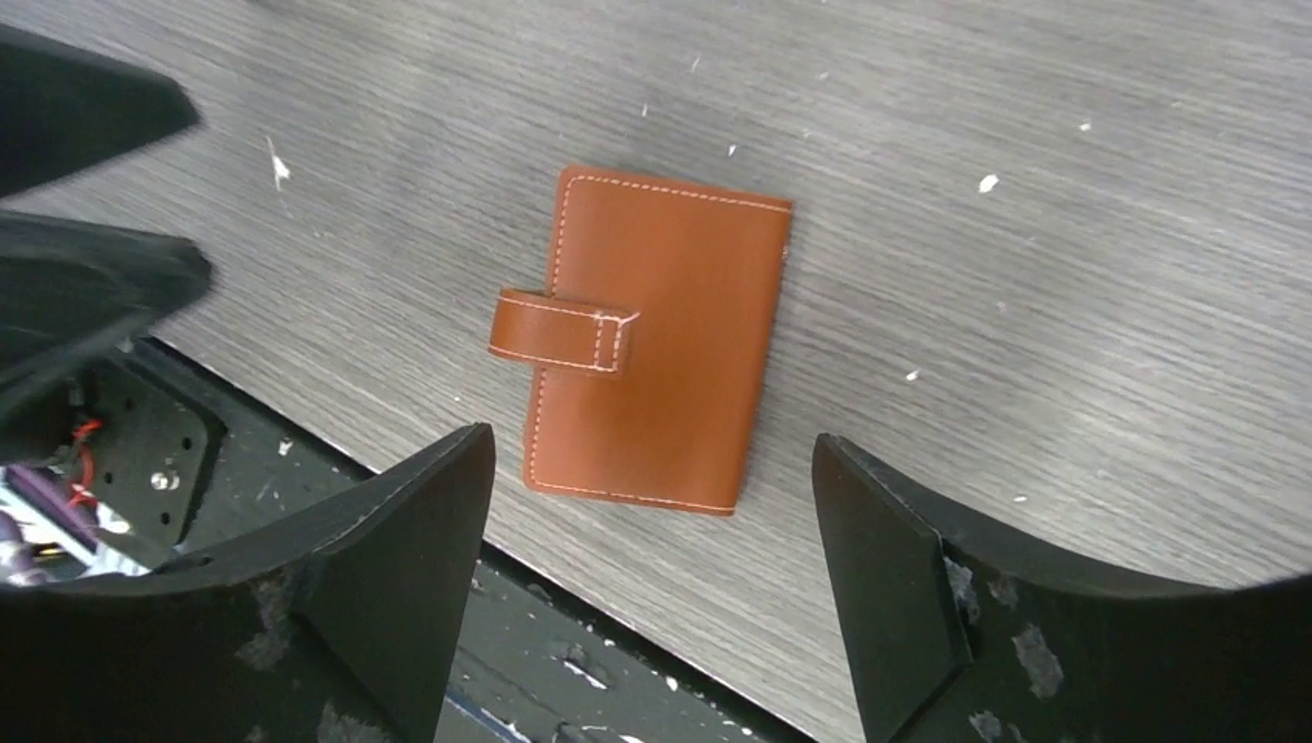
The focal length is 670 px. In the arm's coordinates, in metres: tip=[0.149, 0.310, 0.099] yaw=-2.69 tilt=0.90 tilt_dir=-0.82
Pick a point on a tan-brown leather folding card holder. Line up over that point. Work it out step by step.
Tan-brown leather folding card holder: pixel (639, 336)
Where the gripper would land: (726, 418)
Gap right in the image ≈ -0.024 m
Gap up in the image ≈ 0.026 m
Image right, in the arm's axes = (cos(yaw), sin(yaw)) = (cos(-2.69), sin(-2.69)) = (-0.900, -0.436)
Image up, in the arm's axes = (-sin(yaw), cos(yaw)) = (0.436, -0.900)
Move = gap right · image right + gap up · image up = -0.024 · (-0.900, -0.436) + 0.026 · (0.436, -0.900) = (0.033, -0.013) m
Goal = tip + move = (0.149, 0.310) + (0.033, -0.013) = (0.182, 0.297) m
Distance to move = √(0.033² + (-0.013)²) = 0.035 m
Lined up before moving (within 0.02 m)? 0.035 ≥ 0.02, so no
